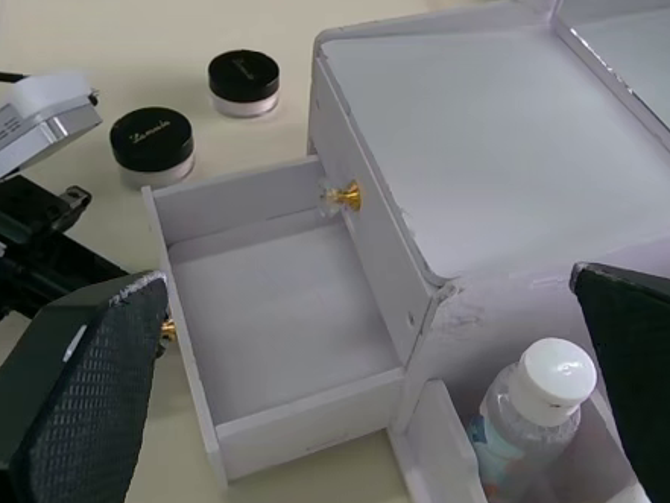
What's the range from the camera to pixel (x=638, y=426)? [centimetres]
9 cm
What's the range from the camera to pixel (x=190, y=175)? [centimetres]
39 cm
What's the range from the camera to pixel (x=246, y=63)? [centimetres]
44 cm
